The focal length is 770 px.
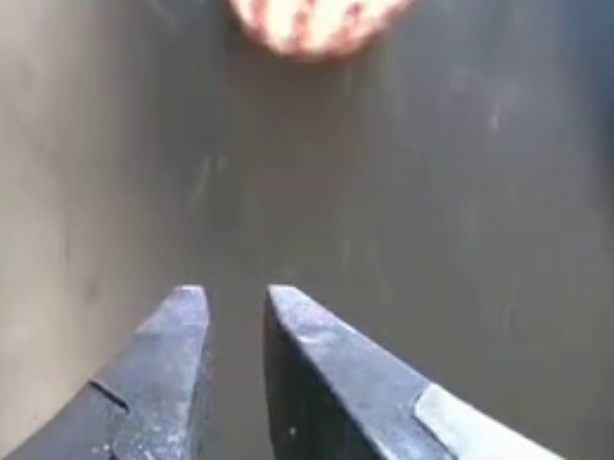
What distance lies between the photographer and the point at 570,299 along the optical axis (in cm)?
26.4

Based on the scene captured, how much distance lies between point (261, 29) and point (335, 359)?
0.655ft

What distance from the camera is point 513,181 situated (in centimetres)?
27.3

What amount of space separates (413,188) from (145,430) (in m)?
0.21

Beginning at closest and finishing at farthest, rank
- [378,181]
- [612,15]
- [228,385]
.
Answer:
[228,385], [378,181], [612,15]

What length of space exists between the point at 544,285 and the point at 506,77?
7.5 cm

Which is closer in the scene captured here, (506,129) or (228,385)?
(228,385)

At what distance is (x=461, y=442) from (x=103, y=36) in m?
0.23

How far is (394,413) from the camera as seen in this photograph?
7.1 cm

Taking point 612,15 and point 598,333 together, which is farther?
point 612,15

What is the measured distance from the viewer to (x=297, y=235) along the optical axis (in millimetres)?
255

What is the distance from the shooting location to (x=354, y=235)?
0.848 ft

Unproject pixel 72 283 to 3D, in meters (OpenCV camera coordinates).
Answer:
(-0.075, 0.017, 0.239)

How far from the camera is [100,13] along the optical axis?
0.27m

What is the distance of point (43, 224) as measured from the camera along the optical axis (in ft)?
0.79

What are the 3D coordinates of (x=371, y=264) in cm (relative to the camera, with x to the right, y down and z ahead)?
(1.9, 1.1, 25.7)

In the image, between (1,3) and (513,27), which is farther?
(513,27)

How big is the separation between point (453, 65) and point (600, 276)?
0.09 metres

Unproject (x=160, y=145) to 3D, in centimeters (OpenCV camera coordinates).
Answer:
(-5.0, -2.9, 25.6)

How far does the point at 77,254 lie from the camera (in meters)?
0.24

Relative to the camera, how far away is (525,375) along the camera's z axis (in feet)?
0.84

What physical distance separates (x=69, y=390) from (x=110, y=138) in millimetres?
84

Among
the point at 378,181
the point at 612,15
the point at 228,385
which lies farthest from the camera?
the point at 612,15
